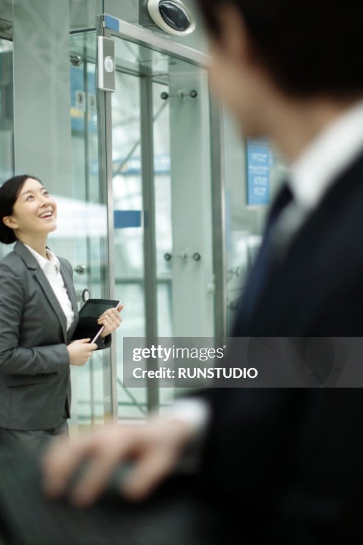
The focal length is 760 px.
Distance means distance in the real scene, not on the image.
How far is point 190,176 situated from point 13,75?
1.35 metres

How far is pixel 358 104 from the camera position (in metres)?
0.71

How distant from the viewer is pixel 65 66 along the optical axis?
10.5 ft

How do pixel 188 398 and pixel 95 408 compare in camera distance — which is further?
pixel 95 408

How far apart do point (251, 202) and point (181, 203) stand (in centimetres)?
43

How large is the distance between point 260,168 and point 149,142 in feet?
2.23

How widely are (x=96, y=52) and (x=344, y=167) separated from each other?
267cm

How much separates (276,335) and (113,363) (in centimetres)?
267

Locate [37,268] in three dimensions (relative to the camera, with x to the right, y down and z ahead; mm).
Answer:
(-535, -13, 2805)

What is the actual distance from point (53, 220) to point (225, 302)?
64.3 inches

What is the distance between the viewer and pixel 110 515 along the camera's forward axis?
2.20ft

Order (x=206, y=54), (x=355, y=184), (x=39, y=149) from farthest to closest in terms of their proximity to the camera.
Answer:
(x=206, y=54) > (x=39, y=149) > (x=355, y=184)

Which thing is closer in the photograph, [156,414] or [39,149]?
[39,149]

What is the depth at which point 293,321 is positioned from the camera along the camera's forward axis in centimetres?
63

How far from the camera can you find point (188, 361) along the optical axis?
4.17 m

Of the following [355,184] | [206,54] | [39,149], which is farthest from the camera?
[206,54]

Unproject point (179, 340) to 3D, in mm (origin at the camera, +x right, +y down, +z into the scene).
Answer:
(-13, 378, 4220)

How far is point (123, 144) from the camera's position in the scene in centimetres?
446

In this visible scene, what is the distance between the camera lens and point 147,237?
4439mm

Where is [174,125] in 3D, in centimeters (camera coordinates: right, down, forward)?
(-4, -84, 431)

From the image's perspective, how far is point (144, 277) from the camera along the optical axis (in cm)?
459

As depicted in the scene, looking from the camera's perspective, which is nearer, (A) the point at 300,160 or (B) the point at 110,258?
(A) the point at 300,160

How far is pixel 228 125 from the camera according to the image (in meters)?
4.34
